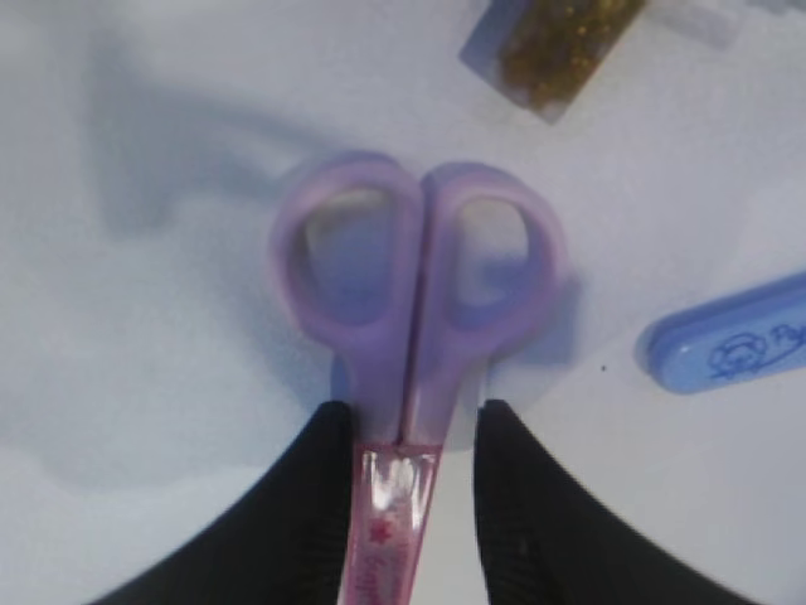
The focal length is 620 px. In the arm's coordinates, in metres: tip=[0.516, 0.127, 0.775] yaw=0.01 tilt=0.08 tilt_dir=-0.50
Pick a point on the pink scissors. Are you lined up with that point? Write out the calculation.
Pink scissors: at (409, 340)
Going straight down, the gripper lands at: (414, 443)
Offset right in the image ≈ -0.002 m
Offset up in the image ≈ 0.024 m
Image right, in the arm's axes = (cos(yaw), sin(yaw)) = (cos(0.01), sin(0.01)) = (1.000, 0.010)
Image up, in the arm's axes = (-sin(yaw), cos(yaw)) = (-0.010, 1.000)
Move = offset right × image right + offset up × image up = -0.002 × (1.000, 0.010) + 0.024 × (-0.010, 1.000) = (-0.002, 0.024) m
New position = tip + move = (0.516, 0.127) + (-0.002, 0.024) = (0.514, 0.151) m
Distance to move = √((-0.002)² + 0.024²) = 0.024 m
Lined up (within 0.02 m)? 0.024 ≥ 0.02, so no
